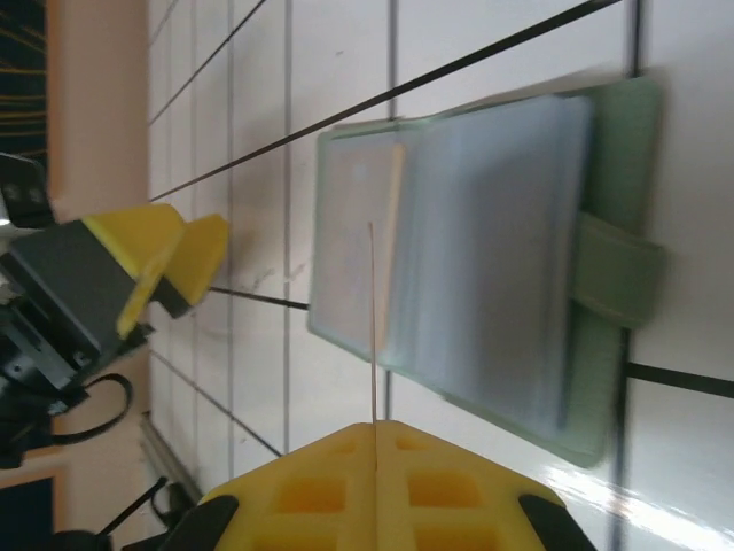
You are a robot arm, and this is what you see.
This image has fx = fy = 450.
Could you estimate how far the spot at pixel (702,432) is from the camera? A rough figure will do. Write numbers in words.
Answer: Eleven centimetres
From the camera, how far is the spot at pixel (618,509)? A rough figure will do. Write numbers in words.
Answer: Twelve centimetres
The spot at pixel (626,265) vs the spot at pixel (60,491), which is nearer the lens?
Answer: The spot at pixel (626,265)
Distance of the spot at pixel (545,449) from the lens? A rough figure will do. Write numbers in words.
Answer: Fourteen centimetres
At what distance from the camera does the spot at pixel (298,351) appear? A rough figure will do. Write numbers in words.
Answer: Twenty-seven centimetres
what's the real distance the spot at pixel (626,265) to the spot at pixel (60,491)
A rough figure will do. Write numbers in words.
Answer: Seventy-six centimetres
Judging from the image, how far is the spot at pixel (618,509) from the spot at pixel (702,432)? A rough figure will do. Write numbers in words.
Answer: Three centimetres
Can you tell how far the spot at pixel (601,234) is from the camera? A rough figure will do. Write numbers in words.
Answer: Twelve centimetres
